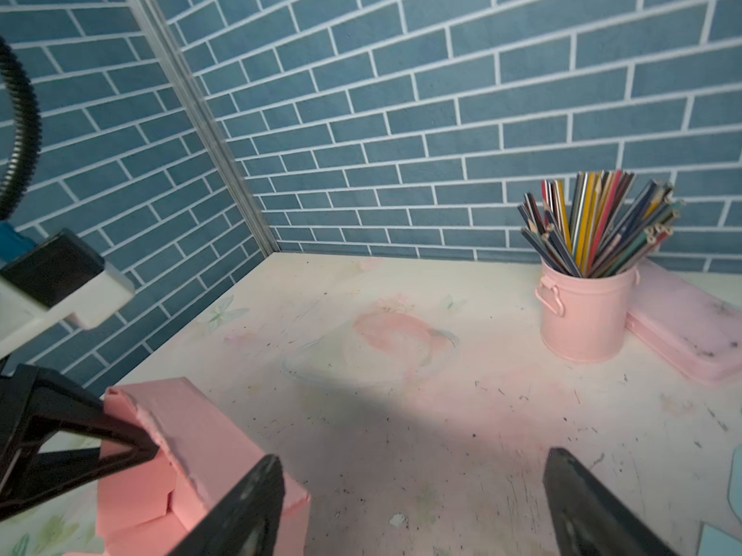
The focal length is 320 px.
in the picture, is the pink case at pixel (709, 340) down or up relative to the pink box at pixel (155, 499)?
up
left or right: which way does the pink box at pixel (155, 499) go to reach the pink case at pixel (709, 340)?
right
